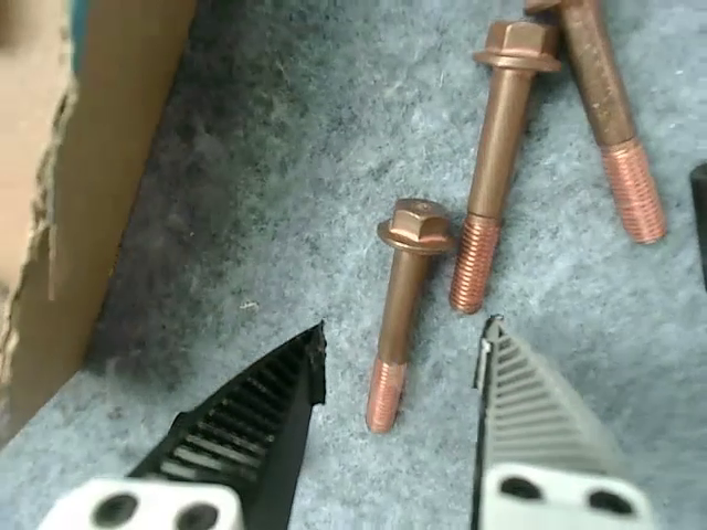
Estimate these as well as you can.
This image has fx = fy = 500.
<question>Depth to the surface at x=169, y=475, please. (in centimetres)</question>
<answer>around 8.1 cm</answer>
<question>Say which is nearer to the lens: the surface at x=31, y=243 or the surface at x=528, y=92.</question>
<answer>the surface at x=31, y=243</answer>
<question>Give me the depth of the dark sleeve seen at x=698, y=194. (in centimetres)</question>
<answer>around 12.5 cm</answer>
